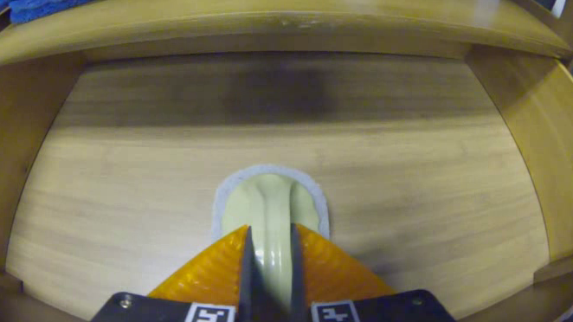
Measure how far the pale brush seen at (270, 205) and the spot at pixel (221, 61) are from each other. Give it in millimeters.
About 191 mm.
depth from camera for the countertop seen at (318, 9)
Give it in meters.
0.122 m from the camera.
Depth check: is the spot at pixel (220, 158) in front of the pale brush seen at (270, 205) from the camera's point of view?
nope
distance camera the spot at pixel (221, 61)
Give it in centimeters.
The depth is 26.7 cm.
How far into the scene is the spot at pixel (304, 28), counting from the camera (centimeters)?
Looks like 12.5 cm.
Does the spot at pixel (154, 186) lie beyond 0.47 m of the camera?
nope
